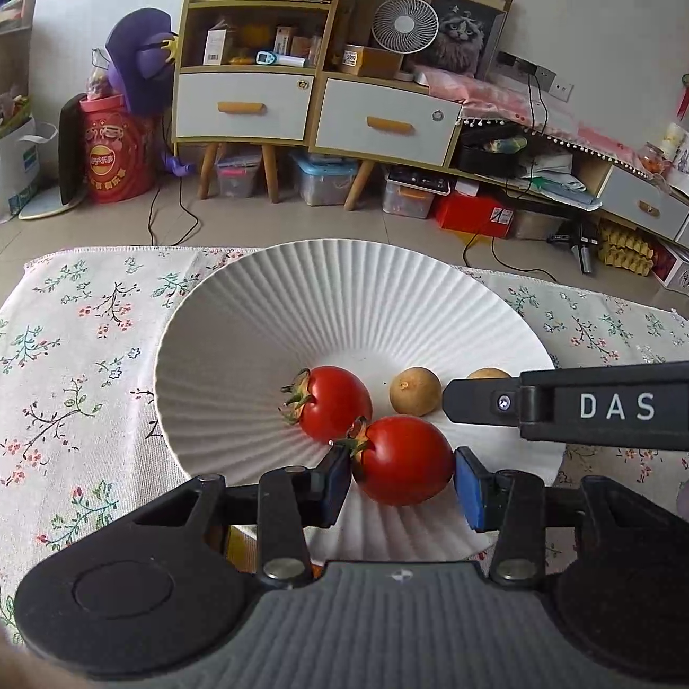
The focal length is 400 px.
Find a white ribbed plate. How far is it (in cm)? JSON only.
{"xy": [370, 309], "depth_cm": 24.5}
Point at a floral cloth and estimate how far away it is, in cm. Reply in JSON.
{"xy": [79, 453], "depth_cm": 15.0}
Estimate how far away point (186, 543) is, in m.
0.061
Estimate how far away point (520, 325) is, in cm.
23.5
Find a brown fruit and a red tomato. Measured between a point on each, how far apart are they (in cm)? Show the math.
Brown fruit: at (414, 391), depth: about 20.0 cm
Red tomato: at (329, 396), depth: about 17.3 cm
Gap in the image plane: about 3.9 cm
Depth gap = 20.0 - 17.3 = 2.7 cm
Total distance = sqrt(gap in the image plane^2 + depth gap^2) = sqrt(3.9^2 + 2.7^2) = 4.7 cm
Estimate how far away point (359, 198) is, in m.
1.123
